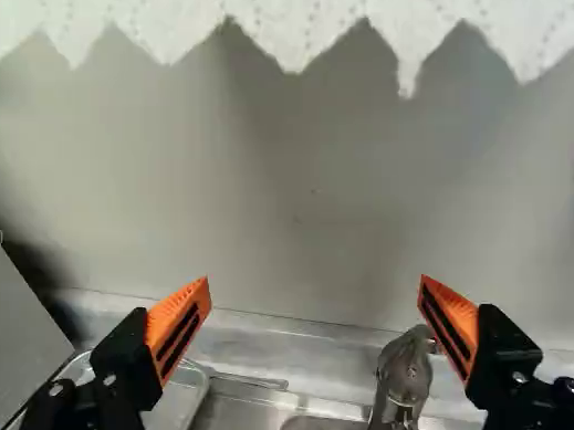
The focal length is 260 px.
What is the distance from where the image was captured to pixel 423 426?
0.32 metres

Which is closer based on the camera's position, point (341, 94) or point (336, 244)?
point (341, 94)

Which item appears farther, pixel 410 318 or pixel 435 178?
pixel 410 318

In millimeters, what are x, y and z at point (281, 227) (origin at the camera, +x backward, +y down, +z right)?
(-313, 14, -6)

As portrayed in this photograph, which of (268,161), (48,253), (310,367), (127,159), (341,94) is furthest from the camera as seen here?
(48,253)

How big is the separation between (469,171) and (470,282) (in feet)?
0.45

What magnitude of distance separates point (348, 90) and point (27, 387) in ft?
1.81

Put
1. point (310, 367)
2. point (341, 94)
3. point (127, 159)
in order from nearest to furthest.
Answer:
point (341, 94) → point (127, 159) → point (310, 367)

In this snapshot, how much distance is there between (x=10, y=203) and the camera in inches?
16.24

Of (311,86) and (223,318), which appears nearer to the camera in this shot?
(311,86)

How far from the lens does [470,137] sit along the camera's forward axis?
216 millimetres

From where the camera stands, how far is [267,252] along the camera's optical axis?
337mm

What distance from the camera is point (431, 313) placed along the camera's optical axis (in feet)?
0.50

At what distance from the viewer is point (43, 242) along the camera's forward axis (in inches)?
17.24

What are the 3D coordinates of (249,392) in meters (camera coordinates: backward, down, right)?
(-0.386, 0.262, -0.055)

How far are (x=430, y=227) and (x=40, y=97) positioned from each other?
0.45 m

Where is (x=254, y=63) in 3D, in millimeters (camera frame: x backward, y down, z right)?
(-236, -131, -27)

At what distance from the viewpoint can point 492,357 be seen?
9.6cm

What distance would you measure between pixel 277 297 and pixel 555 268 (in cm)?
32.9

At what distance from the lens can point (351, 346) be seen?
1.146ft

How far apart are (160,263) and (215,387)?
0.20m

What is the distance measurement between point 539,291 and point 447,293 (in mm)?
234

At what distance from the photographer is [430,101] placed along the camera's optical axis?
21.1cm
